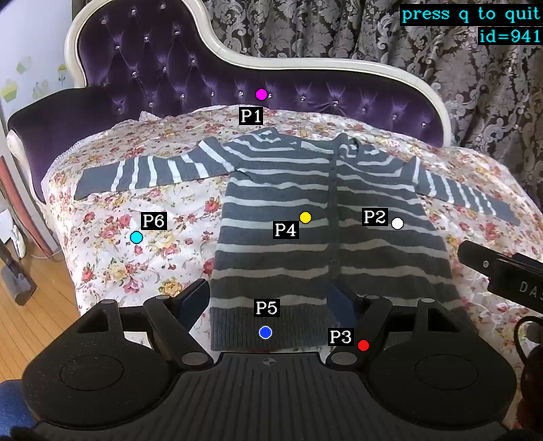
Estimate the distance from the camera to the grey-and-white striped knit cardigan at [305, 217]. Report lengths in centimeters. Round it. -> 33
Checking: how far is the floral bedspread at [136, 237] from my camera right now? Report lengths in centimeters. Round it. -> 32
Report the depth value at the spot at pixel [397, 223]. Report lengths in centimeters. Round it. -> 32
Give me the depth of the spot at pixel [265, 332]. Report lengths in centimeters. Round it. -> 22
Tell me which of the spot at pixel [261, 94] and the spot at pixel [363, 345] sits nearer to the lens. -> spot at pixel [363, 345]
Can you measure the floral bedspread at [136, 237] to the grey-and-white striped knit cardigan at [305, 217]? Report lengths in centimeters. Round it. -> 23
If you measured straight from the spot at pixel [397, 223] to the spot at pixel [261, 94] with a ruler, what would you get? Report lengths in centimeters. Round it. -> 56
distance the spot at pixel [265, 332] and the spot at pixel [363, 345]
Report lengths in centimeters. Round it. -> 17
